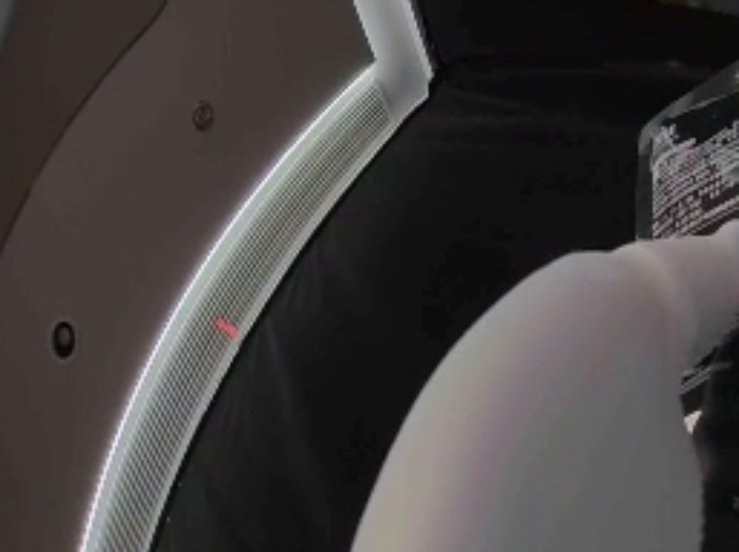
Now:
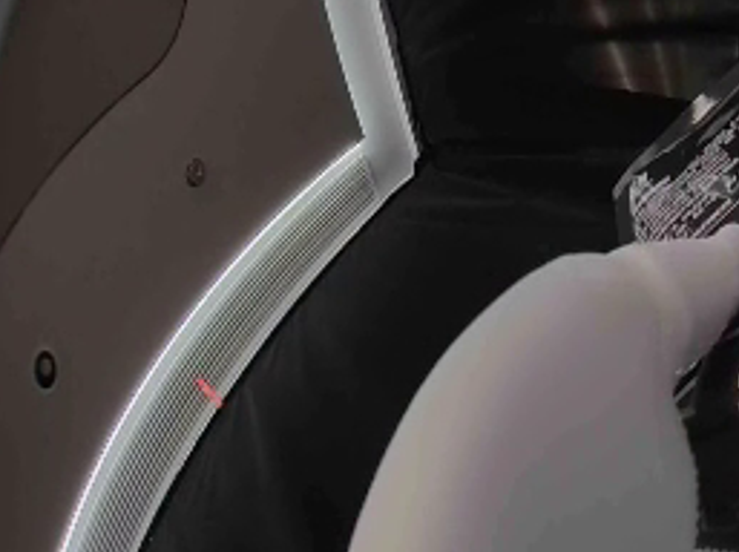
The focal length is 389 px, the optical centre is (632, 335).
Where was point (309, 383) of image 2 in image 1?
[328, 315]
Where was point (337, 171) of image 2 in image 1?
[350, 96]
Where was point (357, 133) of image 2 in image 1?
[369, 57]
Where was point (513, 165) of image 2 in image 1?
[531, 80]
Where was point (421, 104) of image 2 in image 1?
[434, 23]
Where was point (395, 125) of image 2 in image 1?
[407, 45]
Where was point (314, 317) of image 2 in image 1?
[332, 248]
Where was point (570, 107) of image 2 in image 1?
[591, 19]
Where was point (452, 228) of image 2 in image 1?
[470, 148]
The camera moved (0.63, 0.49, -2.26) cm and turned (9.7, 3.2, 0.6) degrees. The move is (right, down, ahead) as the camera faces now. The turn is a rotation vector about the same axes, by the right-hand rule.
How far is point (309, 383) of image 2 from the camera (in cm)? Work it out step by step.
Same point in image 1: (328, 315)
Lens distortion: too large to triangulate
Estimated depth ≈ 83.1 cm
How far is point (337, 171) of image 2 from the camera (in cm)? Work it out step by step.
Same point in image 1: (350, 96)
Lens distortion: too large to triangulate
Estimated depth ≈ 110.6 cm
